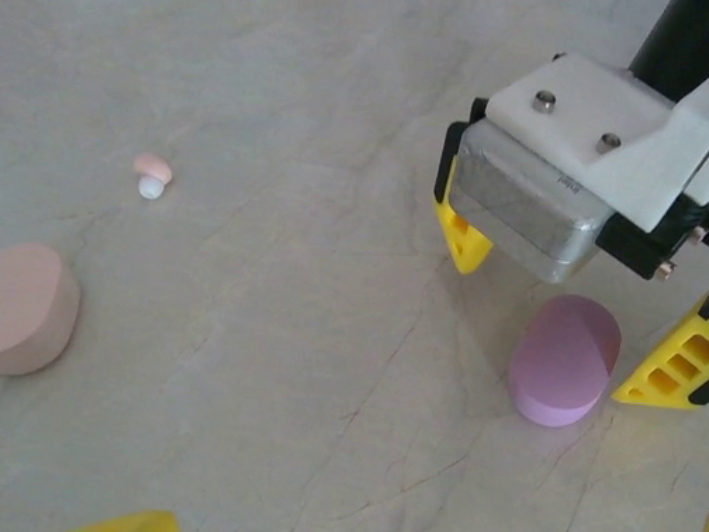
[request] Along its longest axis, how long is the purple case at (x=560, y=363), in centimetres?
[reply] 5.9 cm.
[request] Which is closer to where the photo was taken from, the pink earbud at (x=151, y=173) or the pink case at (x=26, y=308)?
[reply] The pink case.
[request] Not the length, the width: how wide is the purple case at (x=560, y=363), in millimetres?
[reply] 39 mm.
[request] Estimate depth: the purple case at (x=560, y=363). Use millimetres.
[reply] 227 mm.
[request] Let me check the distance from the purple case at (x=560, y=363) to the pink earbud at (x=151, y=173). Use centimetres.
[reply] 23.6 cm.
